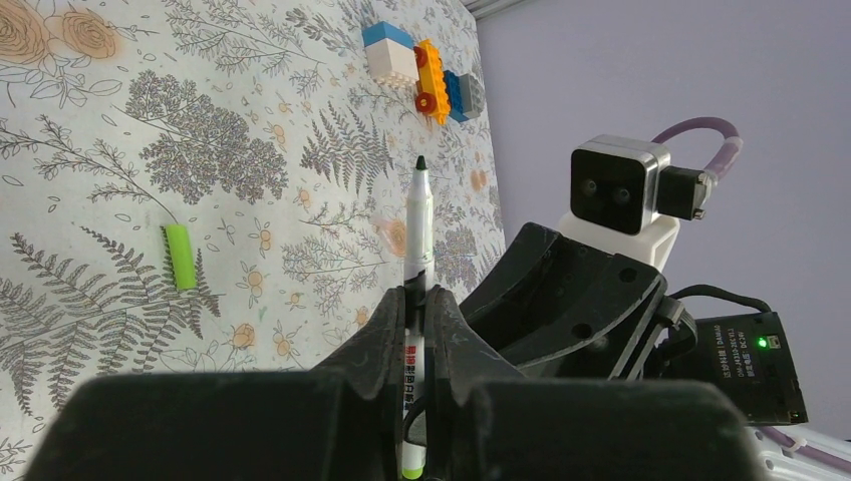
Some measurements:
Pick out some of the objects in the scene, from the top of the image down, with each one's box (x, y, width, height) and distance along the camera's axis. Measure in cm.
blue toy block: [362, 21, 52, 29], 50.0 cm
white toy block: [365, 39, 54, 49], 49.9 cm
blue toy block: [444, 70, 25, 52], 67.6 cm
green marker cap: [165, 224, 32, 66], 27.6 cm

